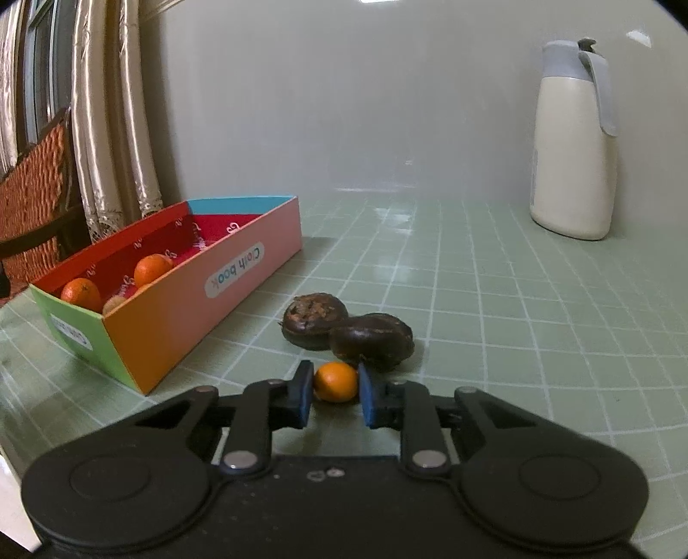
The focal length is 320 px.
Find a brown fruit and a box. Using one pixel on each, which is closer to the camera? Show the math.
Brown fruit: at (309, 317), depth: about 18.6 cm
Box: at (225, 245), depth: about 21.8 cm
Depths: 18.6 < 21.8
Answer: brown fruit
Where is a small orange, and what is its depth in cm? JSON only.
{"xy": [151, 266], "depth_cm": 25.1}
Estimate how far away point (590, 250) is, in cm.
29.0
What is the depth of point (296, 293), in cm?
25.8
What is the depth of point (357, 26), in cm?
38.7
